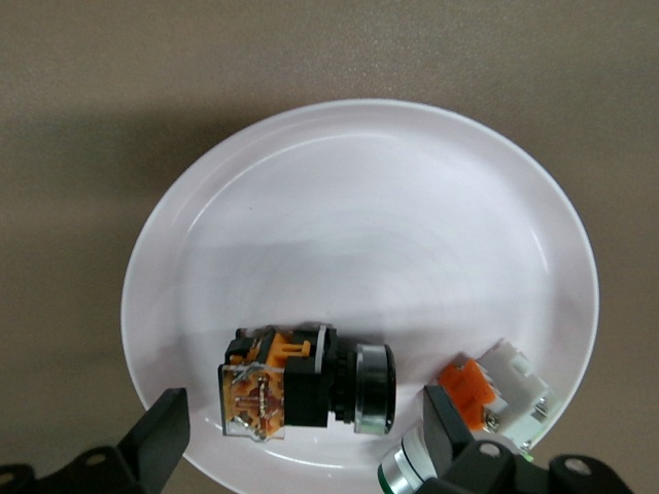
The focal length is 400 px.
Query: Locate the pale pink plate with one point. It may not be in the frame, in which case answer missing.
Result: 360,206
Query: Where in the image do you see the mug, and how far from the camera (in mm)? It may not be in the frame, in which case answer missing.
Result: missing
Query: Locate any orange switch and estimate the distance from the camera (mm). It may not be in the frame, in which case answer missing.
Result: 299,386, 146 millimeters
